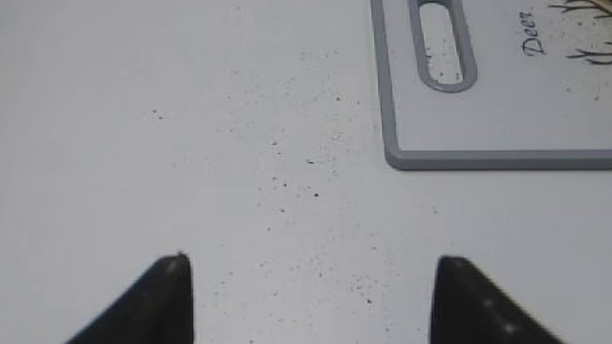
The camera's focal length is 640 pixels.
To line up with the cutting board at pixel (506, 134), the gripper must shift right.
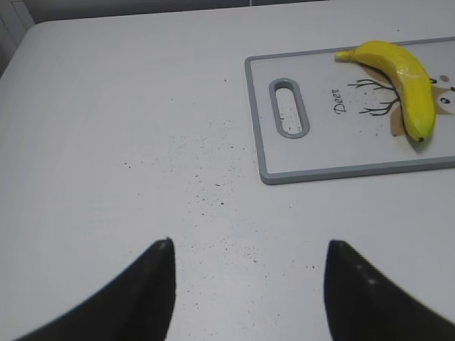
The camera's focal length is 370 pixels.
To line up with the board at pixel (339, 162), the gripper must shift right.
